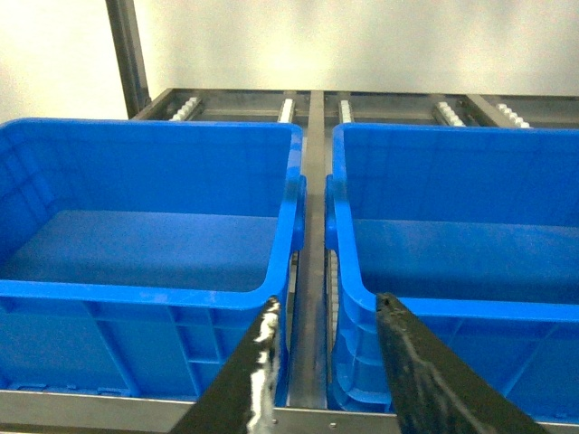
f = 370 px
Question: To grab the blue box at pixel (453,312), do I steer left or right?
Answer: right

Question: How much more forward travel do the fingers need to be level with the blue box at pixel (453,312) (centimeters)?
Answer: 10.3

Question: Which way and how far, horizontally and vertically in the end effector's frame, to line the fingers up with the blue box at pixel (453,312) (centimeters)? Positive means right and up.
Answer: [9.5, -10.2]

